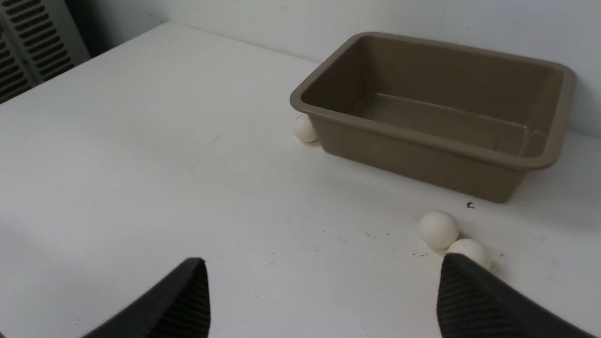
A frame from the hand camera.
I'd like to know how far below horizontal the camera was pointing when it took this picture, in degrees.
41
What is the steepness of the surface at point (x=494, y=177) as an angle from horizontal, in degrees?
72
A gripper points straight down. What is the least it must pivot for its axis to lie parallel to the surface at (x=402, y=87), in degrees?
5
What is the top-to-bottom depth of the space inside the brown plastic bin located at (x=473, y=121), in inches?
3.6
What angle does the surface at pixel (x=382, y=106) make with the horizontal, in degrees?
0
